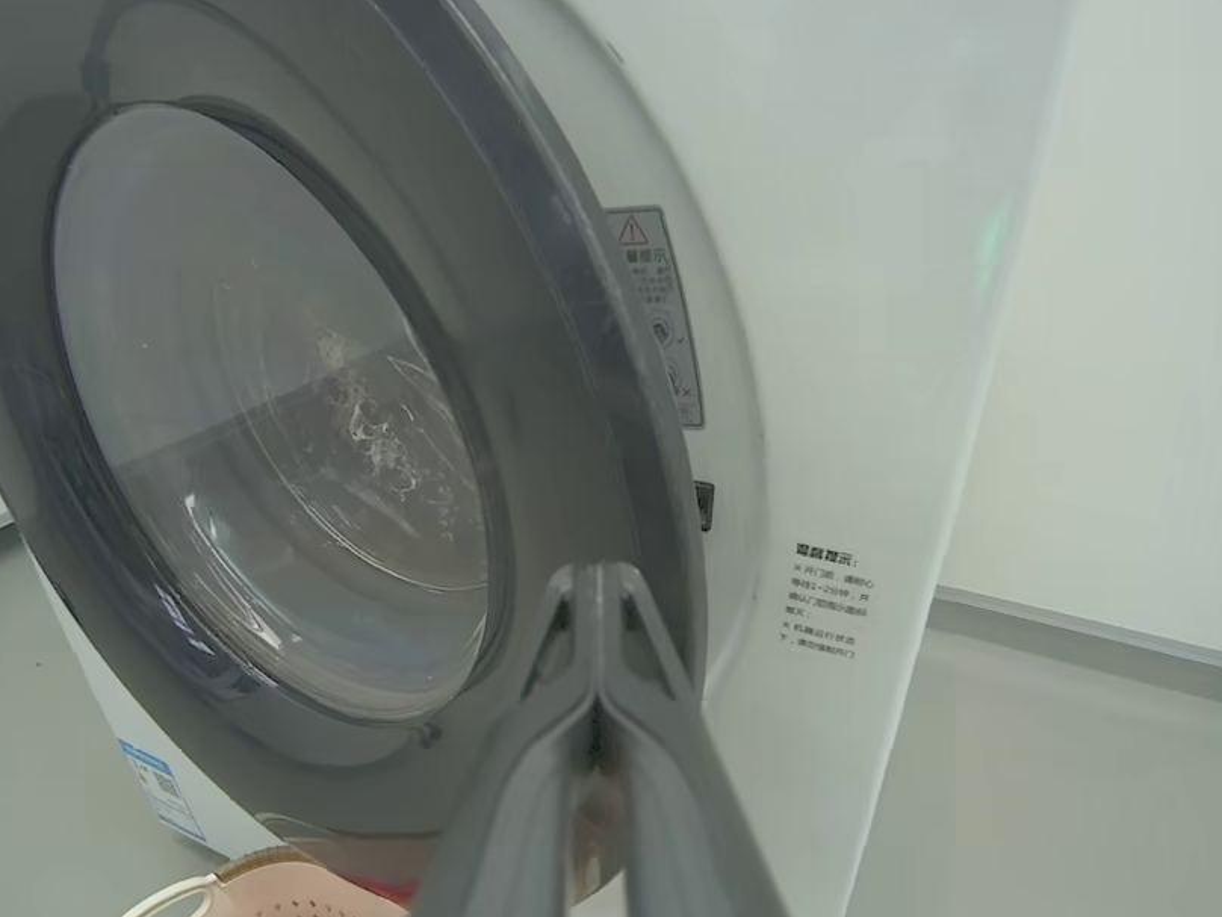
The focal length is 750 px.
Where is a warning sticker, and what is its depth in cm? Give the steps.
Pixel: (638, 226)
Endpoints: (632, 207), (704, 423)
Size in pixels = √((704 − 632)² + (423 − 207)²) = 228 px
True size ≈ 7.1 cm
Depth = focal length × true size / size in pixels = 750 × 7.1 / 228 = 23.4 cm
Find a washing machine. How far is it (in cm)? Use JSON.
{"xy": [457, 282], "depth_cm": 16.9}
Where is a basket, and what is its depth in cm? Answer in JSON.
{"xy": [269, 895], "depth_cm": 49.4}
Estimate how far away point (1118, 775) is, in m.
0.694
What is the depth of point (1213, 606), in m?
0.717
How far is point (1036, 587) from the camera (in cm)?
79.5
